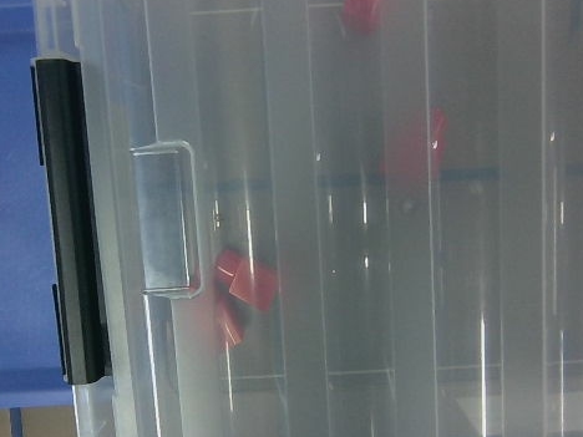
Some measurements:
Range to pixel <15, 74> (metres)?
about 0.461m
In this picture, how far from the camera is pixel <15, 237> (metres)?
about 0.472m
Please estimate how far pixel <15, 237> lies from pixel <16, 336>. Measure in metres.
about 0.087m
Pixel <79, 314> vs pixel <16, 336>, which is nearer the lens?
pixel <79, 314>
